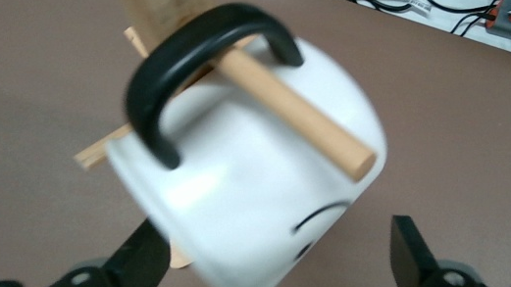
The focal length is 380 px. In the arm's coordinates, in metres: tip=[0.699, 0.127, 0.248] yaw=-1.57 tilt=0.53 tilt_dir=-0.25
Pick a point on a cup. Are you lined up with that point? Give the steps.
Cup: at (263, 216)
Spot straight below the gripper: (280, 236)
Offset right in the picture ~ -0.009 m
Offset up in the picture ~ 0.004 m
Picture right, in the arm's axes = (cos(yaw), sin(yaw)) = (cos(-1.57), sin(-1.57)) = (0.001, -1.000)
Picture up, in the arm's axes = (-sin(yaw), cos(yaw)) = (1.000, 0.001)
Move = offset right * picture right + offset up * picture up = -0.009 * (0.001, -1.000) + 0.004 * (1.000, 0.001) = (0.004, 0.009) m
Goal = tip + move = (0.699, 0.127) + (0.004, 0.009) = (0.703, 0.136) m
Length of the move = sqrt(0.004**2 + 0.009**2) = 0.010 m
Lined up (within 0.02 m)? 0.010 < 0.02, so yes
